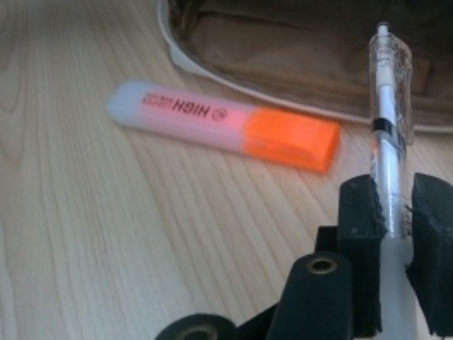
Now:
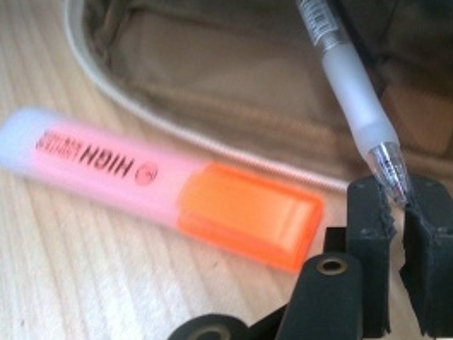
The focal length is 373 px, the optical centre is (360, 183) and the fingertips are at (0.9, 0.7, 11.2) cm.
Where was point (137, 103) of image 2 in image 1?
[211, 72]
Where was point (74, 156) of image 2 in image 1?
[168, 106]
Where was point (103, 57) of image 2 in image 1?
[182, 44]
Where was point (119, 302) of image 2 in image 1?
[198, 201]
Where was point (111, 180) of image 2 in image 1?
[196, 119]
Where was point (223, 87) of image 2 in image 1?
[268, 60]
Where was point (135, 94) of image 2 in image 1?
[209, 67]
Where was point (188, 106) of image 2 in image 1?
[245, 74]
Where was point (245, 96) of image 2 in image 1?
[284, 65]
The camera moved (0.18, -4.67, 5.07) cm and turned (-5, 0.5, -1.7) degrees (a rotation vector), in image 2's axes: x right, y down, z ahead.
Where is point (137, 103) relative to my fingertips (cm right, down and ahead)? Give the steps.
Match in image 1: (211, 72)
Lens distortion: small
Corrected for the turn = (211, 72) rotated by (5, -0.5, 1.7) degrees = (206, 30)
Parallax in y = 30 − 103 = -73 px
Pixels from centre = 30 − 183 = -153 px
Depth = (focal length × move down − pixels from centre × move ahead) / parallax = (373 × (-4.67) − (-153) × 5.07) / (-73) = (-1741.91 − (-775.71)) / (-73) = -966.2 / (-73) = 13.2 cm
Right of the camera = (x − centre x) × depth / focal length = (137 − 360) × 13.2 / 373 = -7.9 cm
Down from the camera = (y − centre y) × depth / focal length = (103 − 183) × 13.2 / 373 = -2.8 cm
Offset = (right, down, depth) − fingertips = (-7.9, -2.8, 13.2) − (0.9, 0.7, 11.2) = (-8.8, -3.5, 2.0) cm
Between the fingers? no
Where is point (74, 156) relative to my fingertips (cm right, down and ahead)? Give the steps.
Match in image 1: (168, 106)
Lens distortion: small
Corrected for the turn = (168, 106) rotated by (5, -0.5, 1.7) degrees = (162, 65)
Parallax in y = 65 − 156 = -91 px
Pixels from centre = 65 − 183 = -118 px
Depth = (focal length × move down − pixels from centre × move ahead) / parallax = (373 × (-4.67) − (-118) × 5.07) / (-91) = (-1741.91 − (-598.26)) / (-91) = -1143.65 / (-91) = 12.6 cm
Right of the camera = (x − centre x) × depth / focal length = (74 − 360) × 12.6 / 373 = -9.7 cm
Down from the camera = (y − centre y) × depth / focal length = (156 − 183) × 12.6 / 373 = -0.9 cm
Offset = (right, down, depth) − fingertips = (-9.7, -0.9, 12.6) − (0.9, 0.7, 11.2) = (-10.6, -1.6, 1.4) cm
Between the fingers? no
